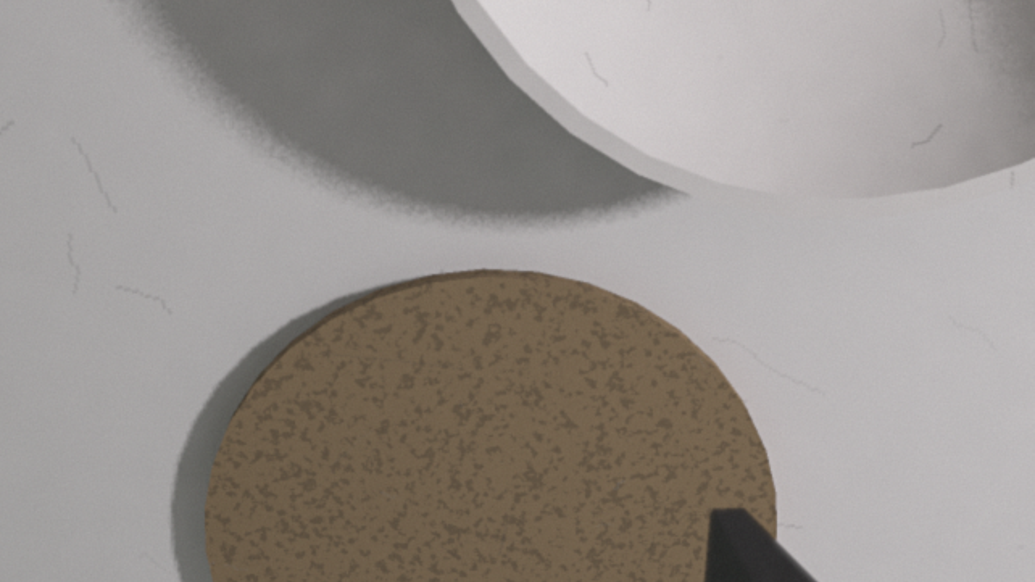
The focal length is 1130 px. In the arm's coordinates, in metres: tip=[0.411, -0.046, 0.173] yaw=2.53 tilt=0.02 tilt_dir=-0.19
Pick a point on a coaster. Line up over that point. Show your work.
Coaster: at (481, 508)
Where the gripper would land: (350, 264)
Gap right in the picture ≈ 0.022 m
Gap up in the picture ≈ -0.046 m
Picture right, in the arm's axes = (cos(yaw), sin(yaw)) = (cos(2.53), sin(2.53)) = (-0.819, 0.574)
Picture up, in the arm's axes = (-sin(yaw), cos(yaw)) = (-0.574, -0.819)
Move = gap right * picture right + gap up * picture up = 0.022 * (-0.819, 0.574) + (-0.046) * (-0.574, -0.819) = (0.008, 0.050) m
New position = tip + move = (0.411, -0.046) + (0.008, 0.050) = (0.419, 0.004) m
Distance to move = sqrt(0.008^2 + 0.050^2) = 0.051 m
Lined up to begin with (within 0.02 m)? 0.051 >= 0.02, so no
